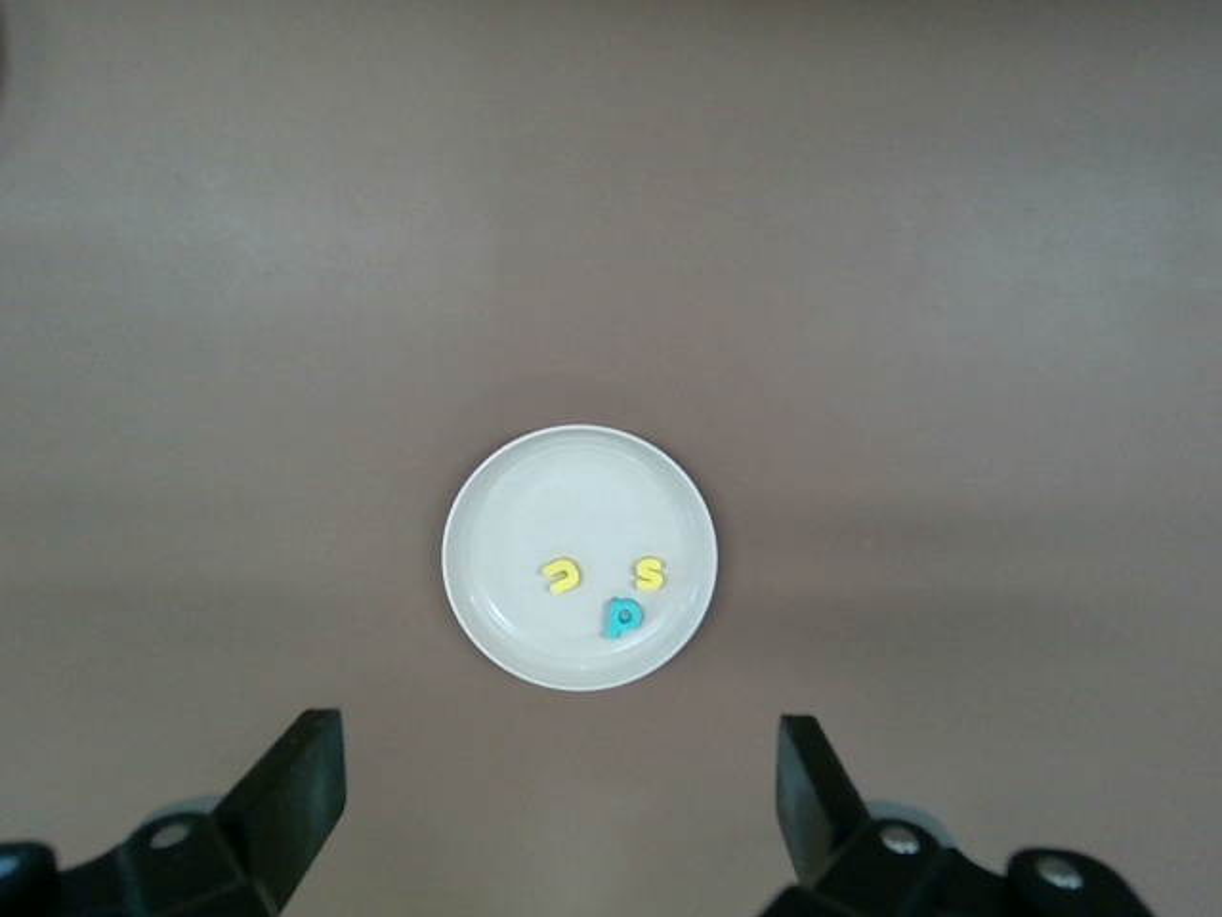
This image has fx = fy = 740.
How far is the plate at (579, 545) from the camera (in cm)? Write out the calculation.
Physical size ~ 19.7 cm
Opposite edges: (443, 558), (716, 558)
Size in the image = 716 - 443 = 273 px
Distance from the camera = focal length * physical size / size in the image = 740 * 19.7 / 273 = 53.4 cm
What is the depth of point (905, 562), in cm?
55.5
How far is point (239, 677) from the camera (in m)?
0.570
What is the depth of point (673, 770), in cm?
58.1
